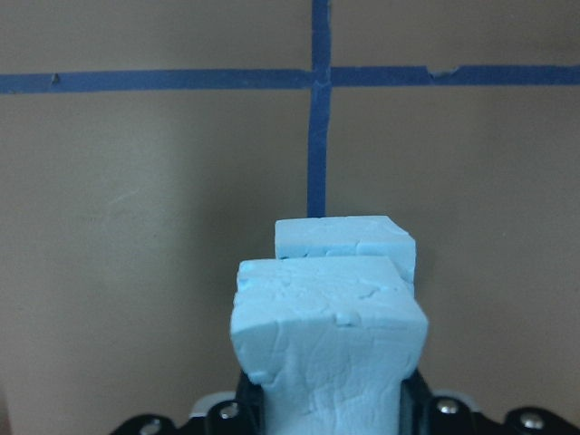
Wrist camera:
Of the point at column 508, row 421 and the point at column 455, row 311, the one sitting further away is the point at column 455, row 311.
From the point at column 500, row 134 to the point at column 455, row 311 it is 10.1 cm.
A straight line from the point at column 320, row 109 to the point at column 81, row 224 would be 14.7 cm long.
The camera is separated from the point at column 81, row 224 by 23.6 cm.
